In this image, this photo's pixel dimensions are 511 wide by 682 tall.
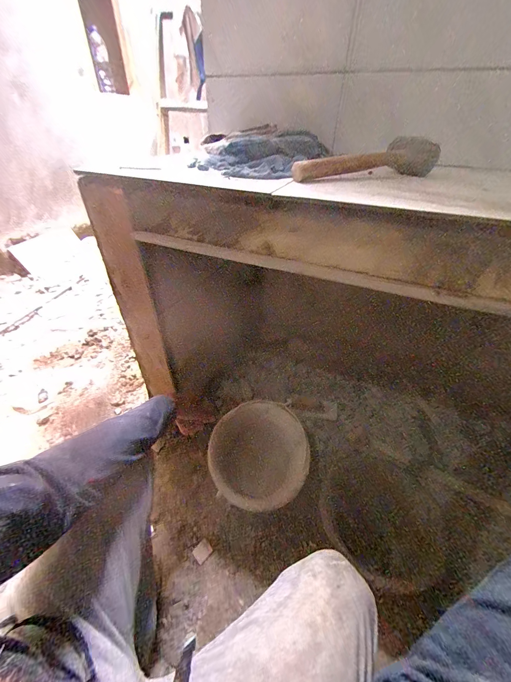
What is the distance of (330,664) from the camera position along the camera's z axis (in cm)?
33.2

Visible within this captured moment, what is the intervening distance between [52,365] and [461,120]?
5.327 ft

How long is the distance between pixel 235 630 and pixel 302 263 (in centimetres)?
55.9

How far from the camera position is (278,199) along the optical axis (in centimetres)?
39.7

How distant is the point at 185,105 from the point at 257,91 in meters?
1.306

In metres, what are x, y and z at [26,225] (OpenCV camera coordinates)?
(-1.520, -0.762, 1.834)

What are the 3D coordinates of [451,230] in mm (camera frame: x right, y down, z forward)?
(244, -137, 344)

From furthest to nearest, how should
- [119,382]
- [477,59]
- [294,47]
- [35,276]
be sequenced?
[35,276]
[119,382]
[294,47]
[477,59]

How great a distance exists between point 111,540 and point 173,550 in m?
0.297

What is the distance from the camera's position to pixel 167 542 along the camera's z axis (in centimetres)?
67.3

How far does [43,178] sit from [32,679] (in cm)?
252.6

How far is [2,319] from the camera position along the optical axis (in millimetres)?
1489

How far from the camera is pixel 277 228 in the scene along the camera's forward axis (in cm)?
43.0

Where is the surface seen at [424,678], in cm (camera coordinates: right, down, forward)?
(13.9, 27.9, 22.9)

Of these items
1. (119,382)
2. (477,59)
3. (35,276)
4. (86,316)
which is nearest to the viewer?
(477,59)

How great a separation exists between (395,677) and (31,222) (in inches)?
99.67

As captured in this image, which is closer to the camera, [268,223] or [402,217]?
[402,217]

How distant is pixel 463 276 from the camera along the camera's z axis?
37.5 centimetres

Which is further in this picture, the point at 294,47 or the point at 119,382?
the point at 119,382

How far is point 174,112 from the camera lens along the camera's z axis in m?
1.946

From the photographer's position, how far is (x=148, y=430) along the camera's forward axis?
0.483 meters

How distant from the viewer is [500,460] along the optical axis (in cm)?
81.4

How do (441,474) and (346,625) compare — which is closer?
(346,625)
